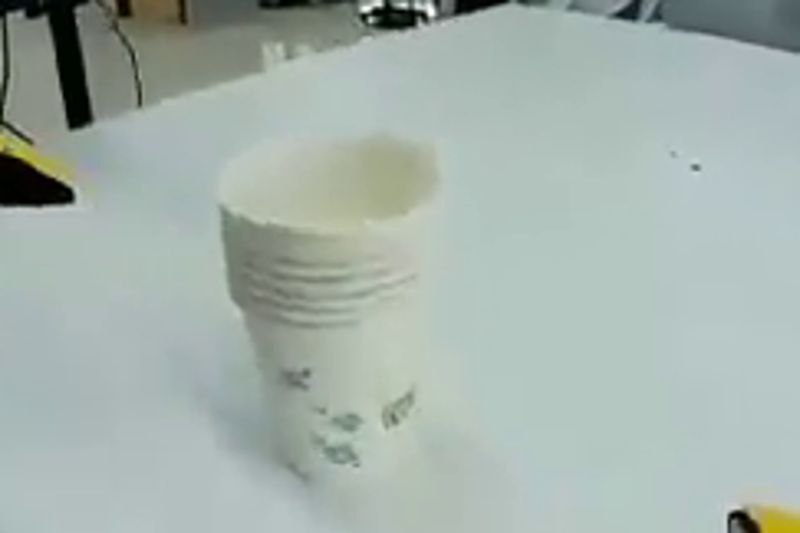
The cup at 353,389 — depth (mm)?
Approximately 225 mm.
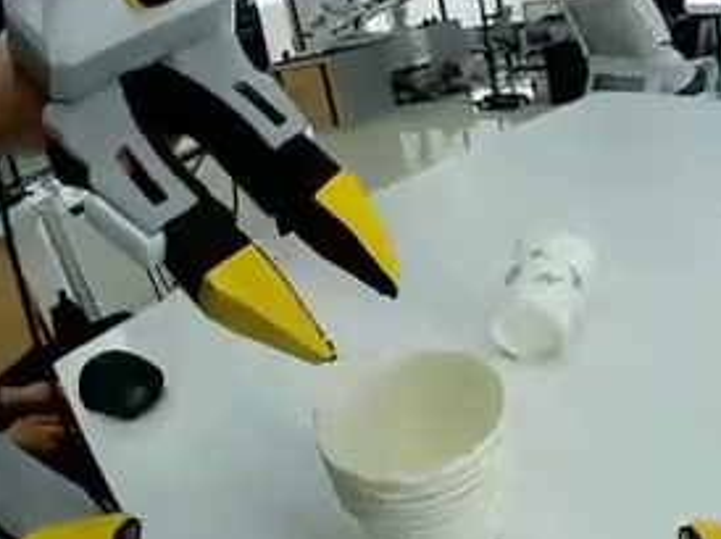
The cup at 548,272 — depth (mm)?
Approximately 378 mm.
